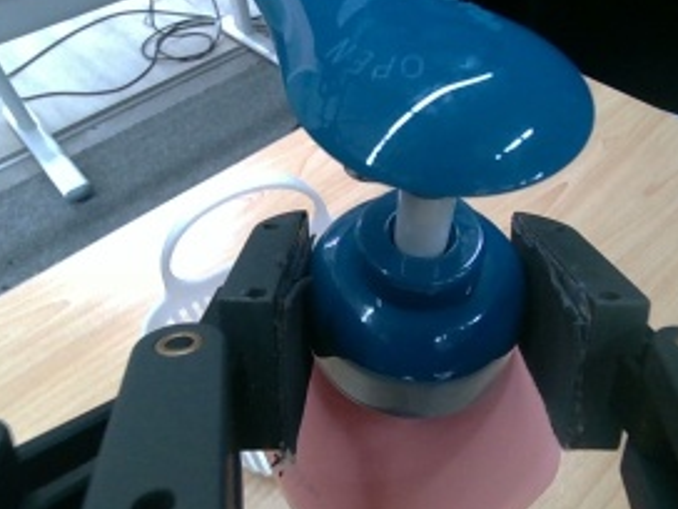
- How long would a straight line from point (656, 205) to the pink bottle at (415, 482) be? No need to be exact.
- 41 centimeters.
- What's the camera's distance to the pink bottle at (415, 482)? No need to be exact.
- 9 centimeters.
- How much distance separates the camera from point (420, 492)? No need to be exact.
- 9 centimeters.
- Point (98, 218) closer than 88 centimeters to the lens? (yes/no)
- No.
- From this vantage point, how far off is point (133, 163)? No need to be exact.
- 152 centimeters.
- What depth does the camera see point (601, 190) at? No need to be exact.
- 43 centimeters.
